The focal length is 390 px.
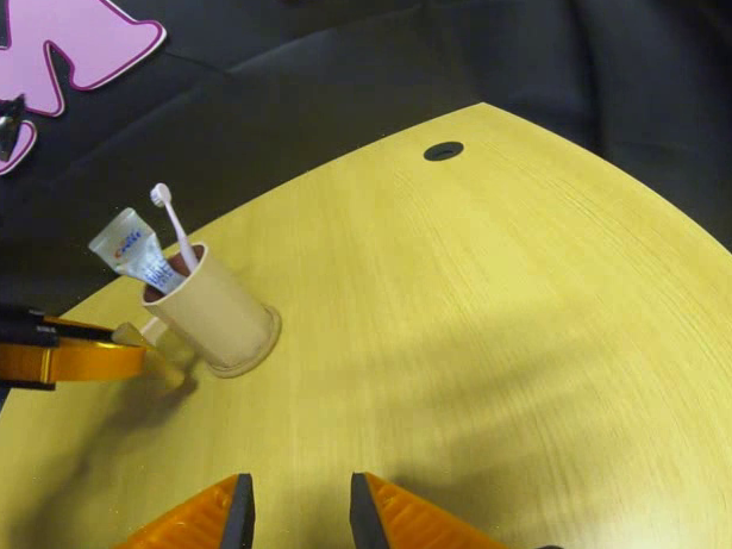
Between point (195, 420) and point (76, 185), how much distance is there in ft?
1.562

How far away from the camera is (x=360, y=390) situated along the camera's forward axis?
25.7 centimetres

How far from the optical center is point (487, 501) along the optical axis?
16.5cm

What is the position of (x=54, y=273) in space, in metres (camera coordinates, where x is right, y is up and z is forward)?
(-0.592, 0.020, 0.559)

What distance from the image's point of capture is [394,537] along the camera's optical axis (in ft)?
0.287

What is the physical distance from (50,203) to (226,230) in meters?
0.317

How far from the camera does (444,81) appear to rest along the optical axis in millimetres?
537

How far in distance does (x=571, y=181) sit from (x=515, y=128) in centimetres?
17.0

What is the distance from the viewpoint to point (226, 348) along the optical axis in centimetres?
31.7

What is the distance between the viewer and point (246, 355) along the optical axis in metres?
0.326

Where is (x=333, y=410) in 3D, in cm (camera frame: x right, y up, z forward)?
(-2.0, -10.7, 25.1)

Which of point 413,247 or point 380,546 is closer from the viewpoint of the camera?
point 380,546

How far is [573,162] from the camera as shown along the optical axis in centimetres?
36.0

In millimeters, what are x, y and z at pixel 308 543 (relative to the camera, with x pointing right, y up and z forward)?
(-24, -180, 173)

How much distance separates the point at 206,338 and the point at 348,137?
43.0cm

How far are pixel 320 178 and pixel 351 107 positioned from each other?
137 millimetres

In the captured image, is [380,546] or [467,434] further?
[467,434]

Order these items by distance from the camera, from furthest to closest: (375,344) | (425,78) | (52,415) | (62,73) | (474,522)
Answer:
(425,78) > (52,415) > (62,73) > (375,344) > (474,522)

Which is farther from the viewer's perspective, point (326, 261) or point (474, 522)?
point (326, 261)

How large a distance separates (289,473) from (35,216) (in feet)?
2.053

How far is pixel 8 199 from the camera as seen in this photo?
1.365 feet

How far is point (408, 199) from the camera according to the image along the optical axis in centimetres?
42.6

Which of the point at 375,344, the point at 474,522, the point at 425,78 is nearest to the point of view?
the point at 474,522
